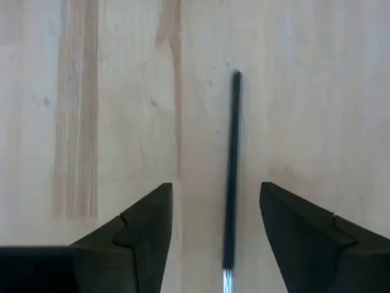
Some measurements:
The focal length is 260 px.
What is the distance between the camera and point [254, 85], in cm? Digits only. 13.9
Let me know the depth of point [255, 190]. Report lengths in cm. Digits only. 13.8
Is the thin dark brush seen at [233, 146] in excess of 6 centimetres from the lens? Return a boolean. True
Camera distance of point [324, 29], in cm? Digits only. 13.7
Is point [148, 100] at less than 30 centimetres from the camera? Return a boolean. True
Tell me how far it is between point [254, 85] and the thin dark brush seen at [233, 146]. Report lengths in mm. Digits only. 34
